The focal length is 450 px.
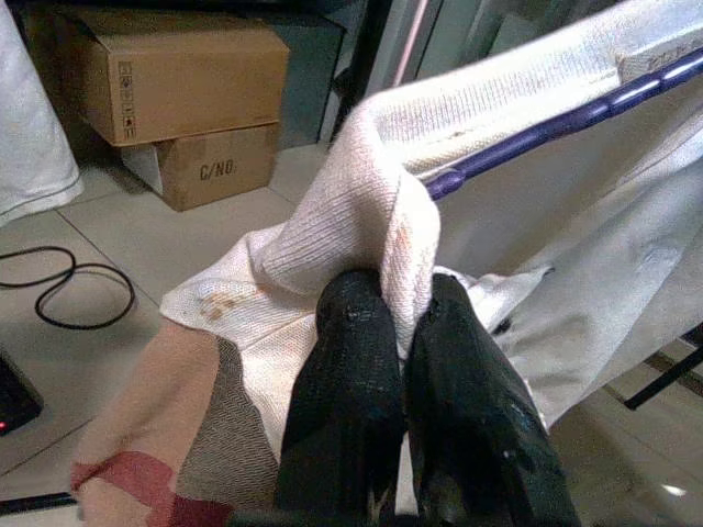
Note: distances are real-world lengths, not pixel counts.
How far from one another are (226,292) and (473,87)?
0.259 feet

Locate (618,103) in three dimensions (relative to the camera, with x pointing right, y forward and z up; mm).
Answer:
(56, 93, 34)

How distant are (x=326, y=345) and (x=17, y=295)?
103.3cm

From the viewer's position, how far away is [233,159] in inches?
47.34

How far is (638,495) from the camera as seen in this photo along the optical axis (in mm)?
911

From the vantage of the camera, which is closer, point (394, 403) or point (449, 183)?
point (394, 403)

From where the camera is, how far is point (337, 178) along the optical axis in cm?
8.3

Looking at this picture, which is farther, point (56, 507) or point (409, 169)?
point (56, 507)

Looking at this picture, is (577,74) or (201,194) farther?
(201,194)

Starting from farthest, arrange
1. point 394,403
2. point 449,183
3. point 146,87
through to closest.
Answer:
1. point 146,87
2. point 449,183
3. point 394,403

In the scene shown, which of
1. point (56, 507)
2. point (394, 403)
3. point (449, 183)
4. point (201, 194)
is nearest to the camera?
point (394, 403)

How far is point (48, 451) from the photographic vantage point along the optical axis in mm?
698

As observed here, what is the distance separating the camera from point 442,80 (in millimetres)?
89

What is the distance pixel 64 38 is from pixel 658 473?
157.3cm

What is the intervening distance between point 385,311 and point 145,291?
0.989 meters

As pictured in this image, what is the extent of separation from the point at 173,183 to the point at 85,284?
336 mm

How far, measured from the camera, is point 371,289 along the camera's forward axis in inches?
2.91

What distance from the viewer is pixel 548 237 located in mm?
140

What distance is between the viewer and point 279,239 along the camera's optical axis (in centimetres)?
10.2

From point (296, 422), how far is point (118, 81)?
3.308 ft

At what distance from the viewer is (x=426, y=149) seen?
0.088m

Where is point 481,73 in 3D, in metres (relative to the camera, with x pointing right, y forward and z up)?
(0.026, 0.090, 0.039)

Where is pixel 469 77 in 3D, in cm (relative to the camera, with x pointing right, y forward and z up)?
(2.3, 9.0, 3.8)
